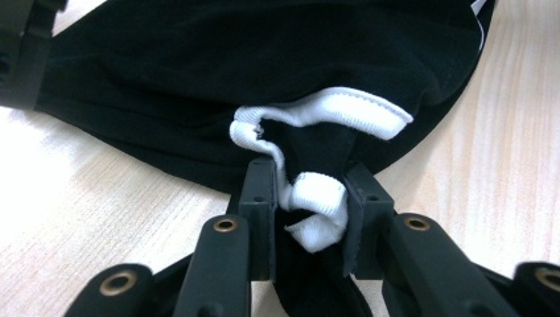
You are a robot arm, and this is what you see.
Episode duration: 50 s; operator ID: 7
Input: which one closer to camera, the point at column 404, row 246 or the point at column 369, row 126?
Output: The point at column 404, row 246
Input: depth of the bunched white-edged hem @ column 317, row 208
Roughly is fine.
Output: Approximately 3 inches
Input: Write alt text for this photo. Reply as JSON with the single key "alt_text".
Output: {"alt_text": "A black robotic gripper pinching dark fabric with a white ribbed edge above a light wood-grain surface."}
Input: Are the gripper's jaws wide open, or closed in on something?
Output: The jaws are closed in on a bunched piece of fabric.
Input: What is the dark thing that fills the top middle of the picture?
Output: It is a piece of dark fabric, possibly a garment.
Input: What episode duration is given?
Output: 50 s
